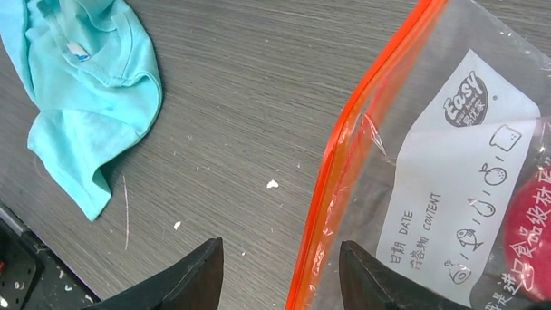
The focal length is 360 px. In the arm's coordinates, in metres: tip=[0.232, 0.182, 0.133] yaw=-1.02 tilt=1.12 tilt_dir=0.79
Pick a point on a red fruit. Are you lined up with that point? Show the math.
Red fruit: at (542, 217)
Spot straight below the gripper: (321, 253)
Offset right in the image ≈ 0.101 m
Offset up in the image ≈ 0.012 m
Image right, in the arm's axes = (cos(yaw), sin(yaw)) = (cos(-1.02), sin(-1.02)) = (0.523, -0.852)
Image up, in the arm's axes = (-sin(yaw), cos(yaw)) = (0.852, 0.523)
Move = offset right × image right + offset up × image up = 0.101 × (0.523, -0.852) + 0.012 × (0.852, 0.523) = (0.063, -0.080) m
New position = tip + move = (0.232, 0.182) + (0.063, -0.080) = (0.295, 0.102) m
Length of the move = √(0.063² + (-0.080)²) = 0.102 m
Lined up (within 0.02 m)? 0.102 ≥ 0.02, so no
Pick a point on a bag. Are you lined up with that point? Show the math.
Bag: at (449, 175)
Spot straight below the gripper: (321, 253)
Offset right in the image ≈ 0.067 m
Offset up in the image ≈ 0.032 m
Image right, in the arm's axes = (cos(yaw), sin(yaw)) = (cos(-1.02), sin(-1.02)) = (0.523, -0.852)
Image up, in the arm's axes = (-sin(yaw), cos(yaw)) = (0.852, 0.523)
Move = offset right × image right + offset up × image up = 0.067 × (0.523, -0.852) + 0.032 × (0.852, 0.523) = (0.062, -0.040) m
New position = tip + move = (0.232, 0.182) + (0.062, -0.040) = (0.294, 0.142) m
Length of the move = √(0.062² + (-0.040)²) = 0.074 m
Lined up (within 0.02 m)? 0.074 ≥ 0.02, so no
